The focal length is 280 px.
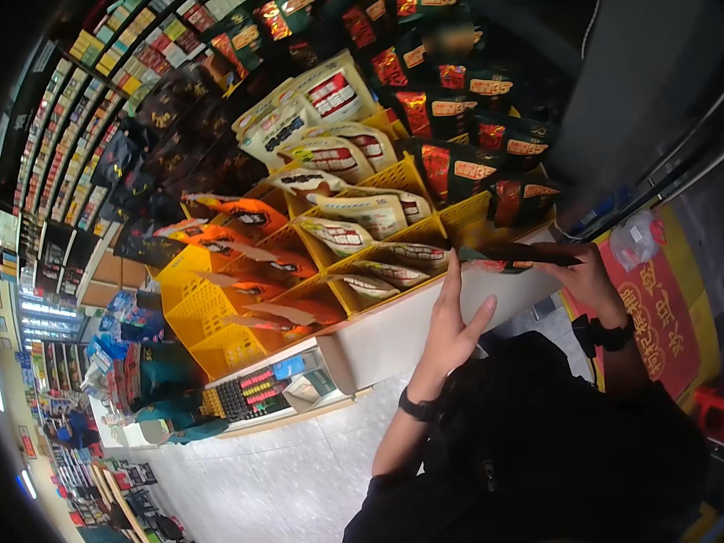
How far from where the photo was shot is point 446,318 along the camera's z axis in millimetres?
329

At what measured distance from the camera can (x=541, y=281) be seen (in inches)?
22.53

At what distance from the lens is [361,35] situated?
395 mm

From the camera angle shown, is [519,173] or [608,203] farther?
[608,203]

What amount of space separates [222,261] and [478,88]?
636 millimetres

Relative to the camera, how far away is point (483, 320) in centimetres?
30.0

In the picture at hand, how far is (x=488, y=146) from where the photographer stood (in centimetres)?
43.6

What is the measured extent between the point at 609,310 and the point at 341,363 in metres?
0.601

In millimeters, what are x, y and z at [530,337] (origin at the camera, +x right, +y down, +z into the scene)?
(500, 200, 709)

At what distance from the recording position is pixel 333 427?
1498mm

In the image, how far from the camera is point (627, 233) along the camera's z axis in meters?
0.960

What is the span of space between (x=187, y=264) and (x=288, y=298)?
35.2 cm

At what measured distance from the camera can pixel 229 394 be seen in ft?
2.155

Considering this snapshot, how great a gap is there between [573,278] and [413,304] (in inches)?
15.68

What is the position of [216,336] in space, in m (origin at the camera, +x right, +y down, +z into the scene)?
(-0.412, 0.179, 0.687)

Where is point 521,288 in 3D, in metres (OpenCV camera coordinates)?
(0.381, 0.041, 0.589)

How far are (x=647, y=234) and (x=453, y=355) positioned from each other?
1443 millimetres

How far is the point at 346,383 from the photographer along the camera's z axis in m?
0.664

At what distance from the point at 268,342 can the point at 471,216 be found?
0.619 metres
